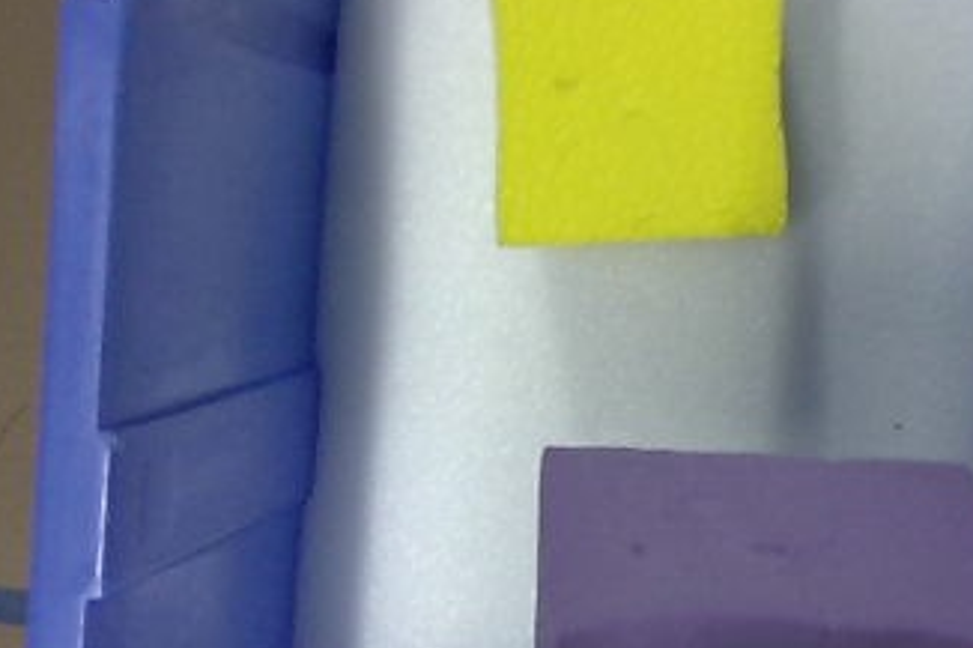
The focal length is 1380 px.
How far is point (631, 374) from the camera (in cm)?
34.1
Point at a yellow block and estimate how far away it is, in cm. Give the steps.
Pixel: (637, 58)
Endpoints: (499, 97), (779, 89)
Size in the image = sqrt((779 - 499)^2 + (97 - 89)^2) = 280 px
Physical size ≈ 5.6 cm
Distance = focal length * physical size / size in the image = 1380 * 5.6 / 280 = 27.6 cm
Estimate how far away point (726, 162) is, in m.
0.28
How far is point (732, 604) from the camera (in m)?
0.15
